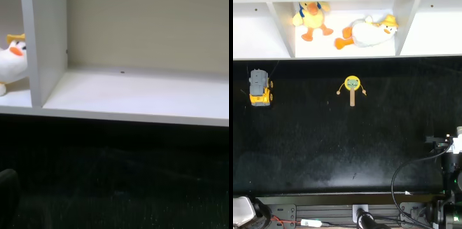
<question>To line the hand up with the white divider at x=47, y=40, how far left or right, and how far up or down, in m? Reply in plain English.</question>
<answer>Just 0.116 m left and 0.003 m up.</answer>
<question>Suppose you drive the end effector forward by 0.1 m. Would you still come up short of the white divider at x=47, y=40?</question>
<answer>Yes.</answer>
